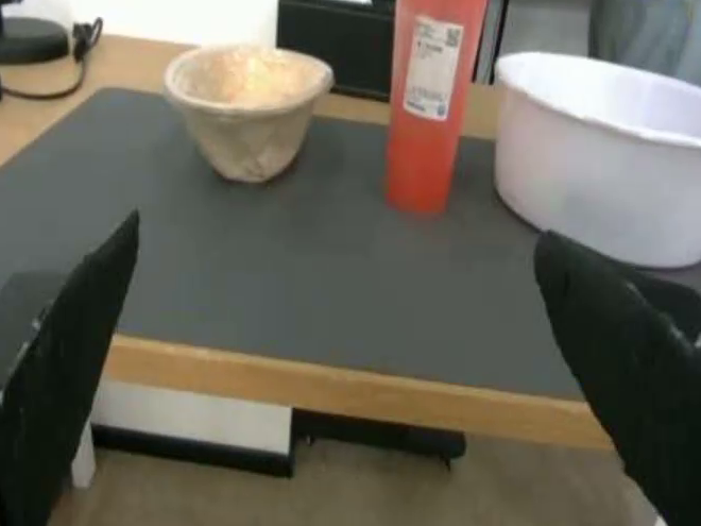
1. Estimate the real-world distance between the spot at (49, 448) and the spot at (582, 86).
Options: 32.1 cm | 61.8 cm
61.8 cm
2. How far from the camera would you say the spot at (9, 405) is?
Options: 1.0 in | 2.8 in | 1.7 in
2.8 in
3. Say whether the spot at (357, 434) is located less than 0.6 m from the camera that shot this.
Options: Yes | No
No
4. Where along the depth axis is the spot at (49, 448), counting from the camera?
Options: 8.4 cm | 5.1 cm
8.4 cm
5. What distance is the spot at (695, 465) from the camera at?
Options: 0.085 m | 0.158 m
0.085 m
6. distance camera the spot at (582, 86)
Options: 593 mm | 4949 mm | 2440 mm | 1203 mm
593 mm
